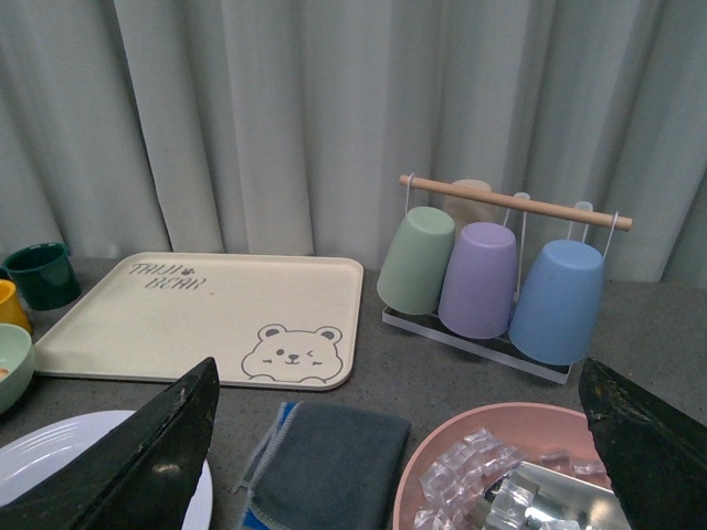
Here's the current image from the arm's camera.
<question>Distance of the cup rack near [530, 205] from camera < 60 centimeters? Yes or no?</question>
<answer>yes</answer>
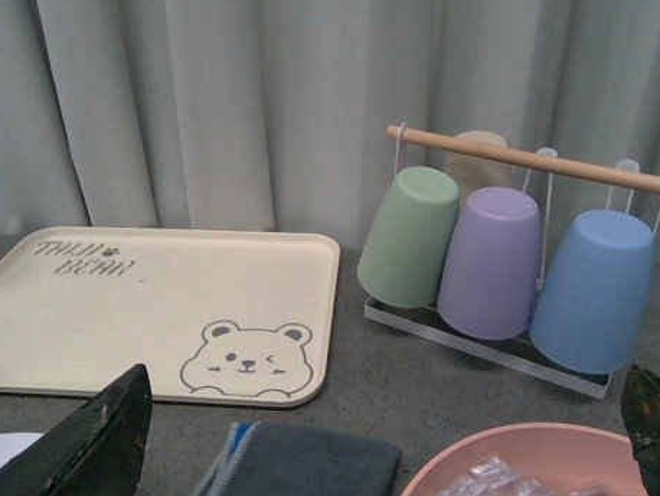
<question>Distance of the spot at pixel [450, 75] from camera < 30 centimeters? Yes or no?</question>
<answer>no</answer>
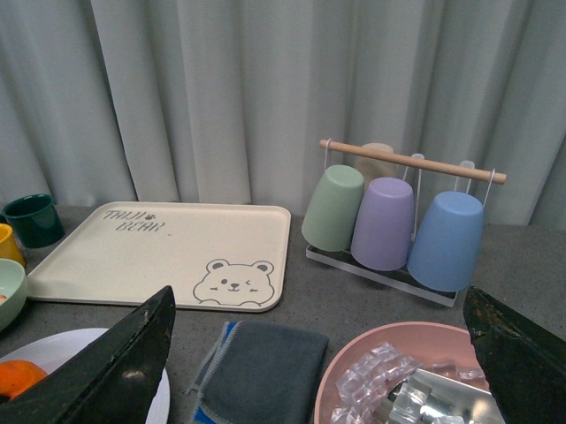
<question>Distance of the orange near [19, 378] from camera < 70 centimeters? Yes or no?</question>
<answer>yes</answer>
